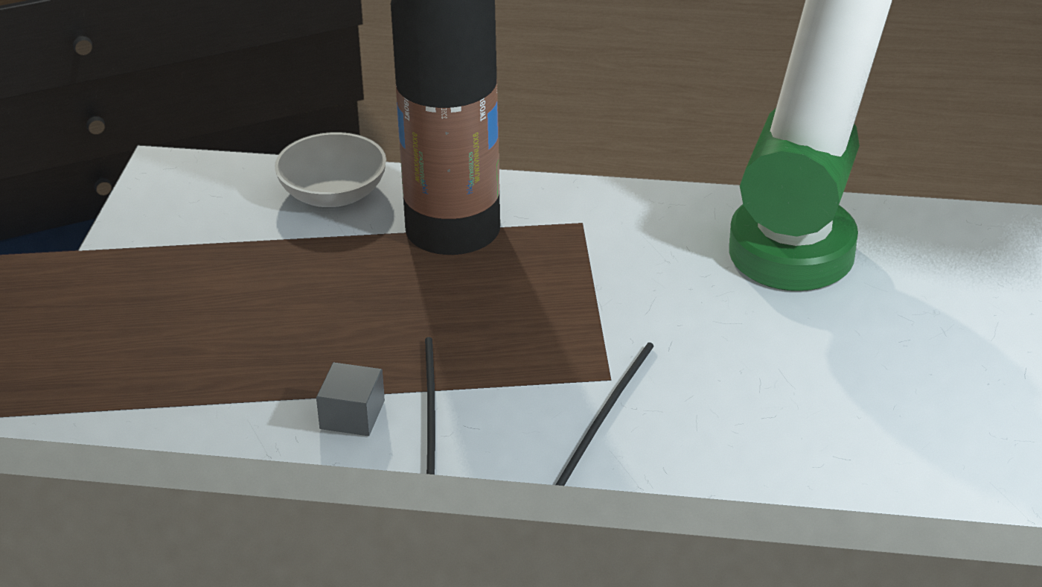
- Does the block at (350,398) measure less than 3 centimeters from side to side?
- no
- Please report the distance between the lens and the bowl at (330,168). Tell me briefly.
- 169 centimeters from the camera.
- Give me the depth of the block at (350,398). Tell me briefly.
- 138 centimeters, roughly.
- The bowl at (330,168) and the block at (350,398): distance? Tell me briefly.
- The distance is about 37 centimeters.
